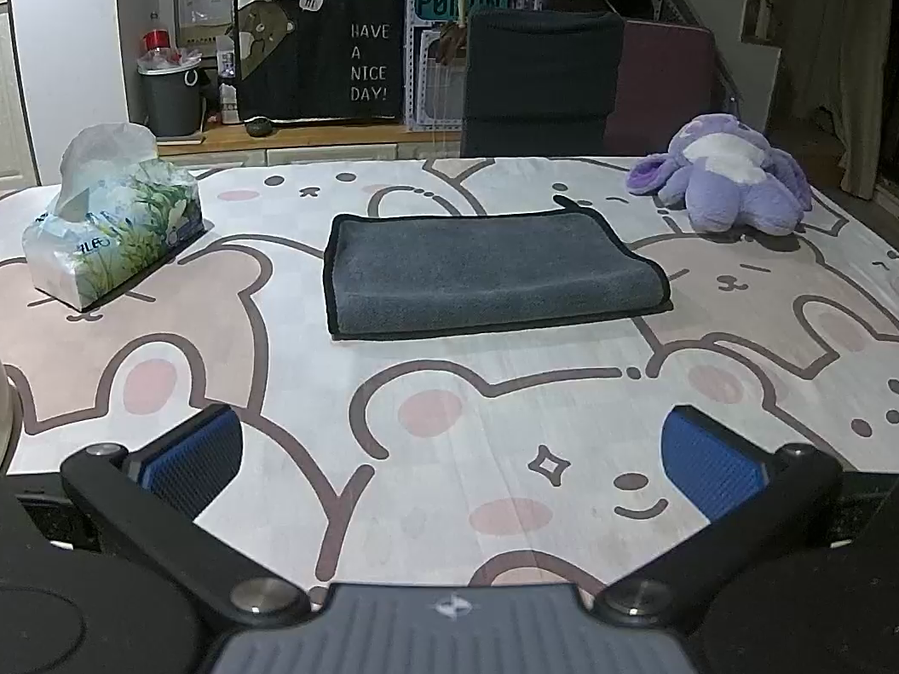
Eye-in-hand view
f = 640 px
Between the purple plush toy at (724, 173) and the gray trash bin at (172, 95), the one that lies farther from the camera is the gray trash bin.
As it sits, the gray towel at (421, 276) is twenty-nine millimetres tall.
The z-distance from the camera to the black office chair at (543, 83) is one thousand four hundred thirty millimetres.
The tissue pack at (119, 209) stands one hundred twenty-two millimetres high.
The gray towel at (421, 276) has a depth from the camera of five hundred sixty-nine millimetres.
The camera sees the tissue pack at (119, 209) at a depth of five hundred twenty-nine millimetres.
